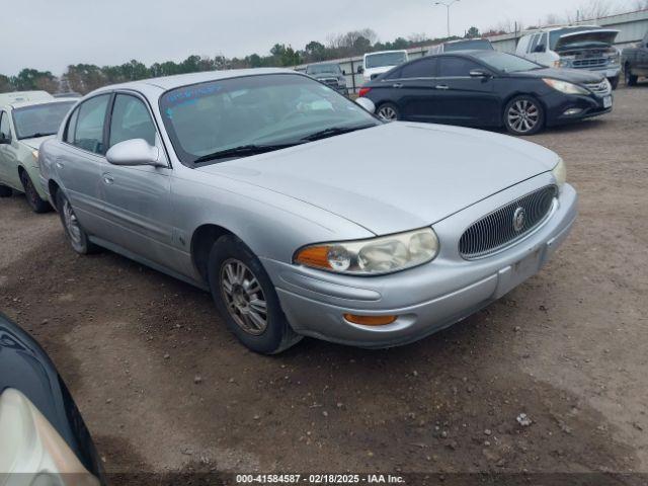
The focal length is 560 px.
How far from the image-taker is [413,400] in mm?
2801

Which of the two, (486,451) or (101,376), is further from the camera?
(101,376)

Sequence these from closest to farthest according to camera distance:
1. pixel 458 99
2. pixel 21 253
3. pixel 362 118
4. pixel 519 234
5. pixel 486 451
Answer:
1. pixel 486 451
2. pixel 519 234
3. pixel 362 118
4. pixel 21 253
5. pixel 458 99

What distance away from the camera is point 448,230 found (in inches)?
103

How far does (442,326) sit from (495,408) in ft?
1.48

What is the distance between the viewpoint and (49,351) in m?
3.72

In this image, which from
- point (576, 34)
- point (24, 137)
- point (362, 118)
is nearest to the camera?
point (362, 118)

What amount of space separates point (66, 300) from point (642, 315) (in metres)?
4.13

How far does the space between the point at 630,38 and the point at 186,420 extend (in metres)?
25.9

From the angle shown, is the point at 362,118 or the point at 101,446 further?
the point at 362,118

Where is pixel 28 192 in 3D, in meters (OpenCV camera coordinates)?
(-4.06, -0.69, 7.74)

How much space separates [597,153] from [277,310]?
20.0 ft

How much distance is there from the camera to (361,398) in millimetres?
2857

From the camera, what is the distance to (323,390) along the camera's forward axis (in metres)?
2.95

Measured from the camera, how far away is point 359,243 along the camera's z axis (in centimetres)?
253

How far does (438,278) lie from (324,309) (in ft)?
1.80

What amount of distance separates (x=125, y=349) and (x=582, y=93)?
322 inches

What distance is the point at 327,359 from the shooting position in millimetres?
3221

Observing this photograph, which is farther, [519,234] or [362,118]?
[362,118]

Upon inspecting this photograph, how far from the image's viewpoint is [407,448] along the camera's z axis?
249cm

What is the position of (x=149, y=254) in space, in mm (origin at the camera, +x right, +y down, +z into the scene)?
(-1237, 82, 3982)

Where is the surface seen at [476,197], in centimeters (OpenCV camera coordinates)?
(76, -22, 281)

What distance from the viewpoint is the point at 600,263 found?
4051 mm
